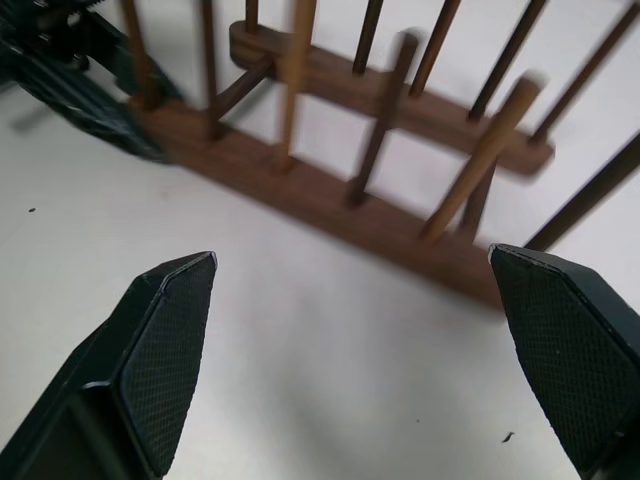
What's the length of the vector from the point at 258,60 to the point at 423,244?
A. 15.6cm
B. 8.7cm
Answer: A. 15.6cm
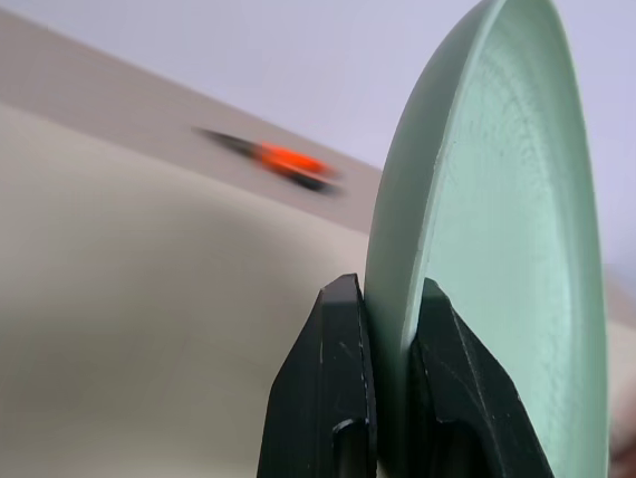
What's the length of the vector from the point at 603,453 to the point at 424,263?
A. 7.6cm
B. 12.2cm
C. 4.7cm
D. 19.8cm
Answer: D. 19.8cm
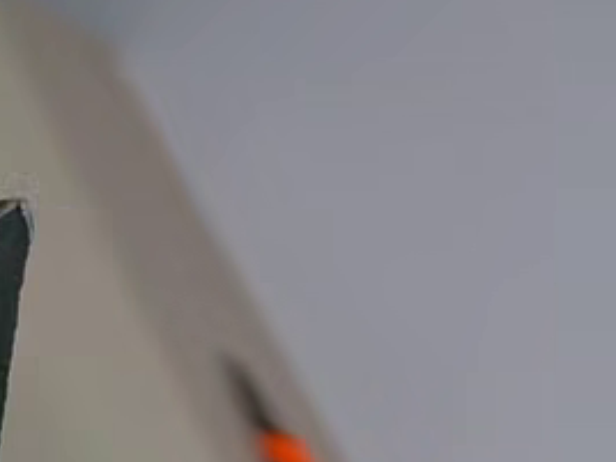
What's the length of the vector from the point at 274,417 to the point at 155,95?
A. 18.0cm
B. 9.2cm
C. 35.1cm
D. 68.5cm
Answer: C. 35.1cm
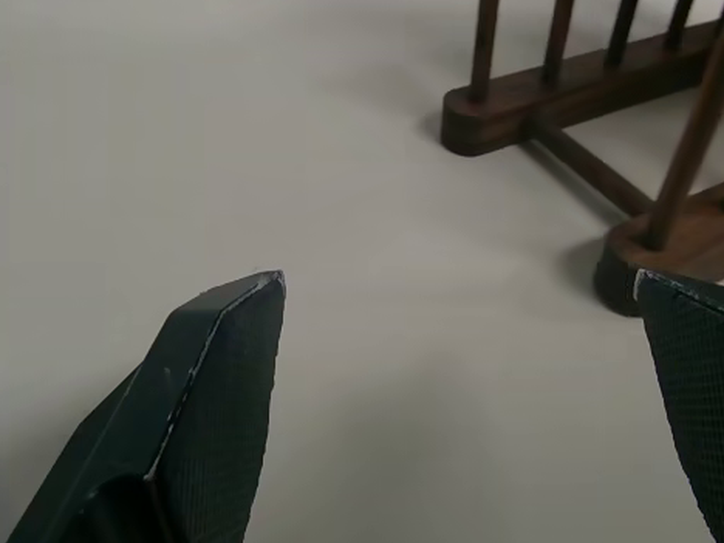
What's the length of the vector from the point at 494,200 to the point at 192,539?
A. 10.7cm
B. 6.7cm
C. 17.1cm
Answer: C. 17.1cm
